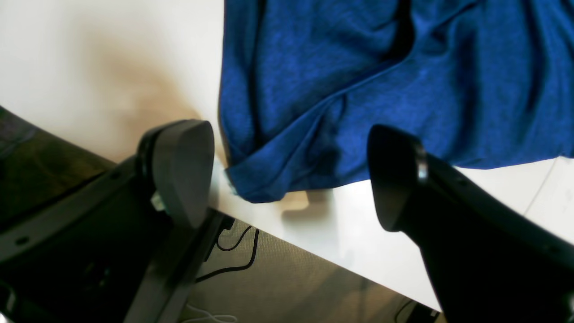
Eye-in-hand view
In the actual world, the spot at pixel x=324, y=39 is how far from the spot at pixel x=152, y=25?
93 millimetres.
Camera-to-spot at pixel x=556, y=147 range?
163 millimetres.
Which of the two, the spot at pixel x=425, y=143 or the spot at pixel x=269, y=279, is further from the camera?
The spot at pixel x=269, y=279.
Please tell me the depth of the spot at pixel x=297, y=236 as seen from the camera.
161 millimetres.
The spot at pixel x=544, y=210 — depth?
171 millimetres.
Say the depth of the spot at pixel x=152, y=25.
129 millimetres.
